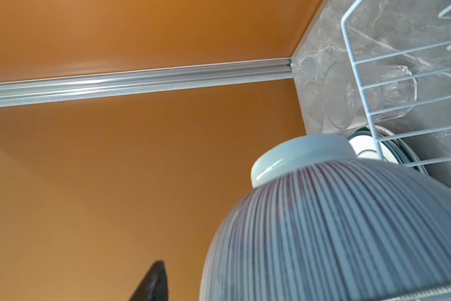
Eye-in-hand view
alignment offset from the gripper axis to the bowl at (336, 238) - Right by 3.1 centimeters, up by 2.4 centimeters
